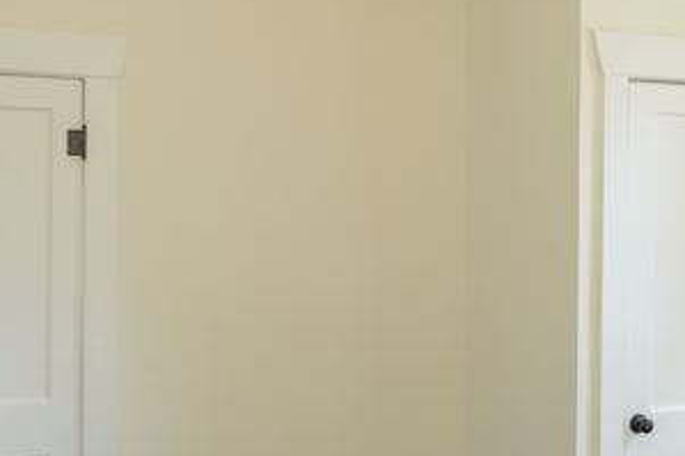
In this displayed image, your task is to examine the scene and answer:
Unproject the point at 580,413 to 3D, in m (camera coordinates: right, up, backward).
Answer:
(0.75, -0.59, -3.18)

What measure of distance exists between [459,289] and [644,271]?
2.69 feet

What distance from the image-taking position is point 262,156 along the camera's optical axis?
11.9 ft

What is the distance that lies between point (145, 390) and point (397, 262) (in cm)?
103

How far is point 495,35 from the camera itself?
12.1 feet

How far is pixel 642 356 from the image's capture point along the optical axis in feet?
10.7

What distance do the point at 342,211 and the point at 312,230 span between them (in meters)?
0.13

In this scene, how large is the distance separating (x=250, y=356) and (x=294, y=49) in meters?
1.11

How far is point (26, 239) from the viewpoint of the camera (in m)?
3.35

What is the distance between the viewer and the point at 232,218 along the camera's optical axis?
11.7ft

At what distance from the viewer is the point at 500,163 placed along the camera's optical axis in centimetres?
364

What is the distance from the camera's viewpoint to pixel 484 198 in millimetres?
3747

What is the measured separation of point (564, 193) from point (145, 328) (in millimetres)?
1475

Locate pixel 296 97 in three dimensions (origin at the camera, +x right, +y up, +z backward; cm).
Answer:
(-16, 47, -368)

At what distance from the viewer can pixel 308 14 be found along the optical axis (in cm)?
370

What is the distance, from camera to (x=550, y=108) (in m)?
3.33

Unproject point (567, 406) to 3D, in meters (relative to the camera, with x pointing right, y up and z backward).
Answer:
(0.72, -0.57, -3.22)

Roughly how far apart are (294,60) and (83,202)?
35.6 inches
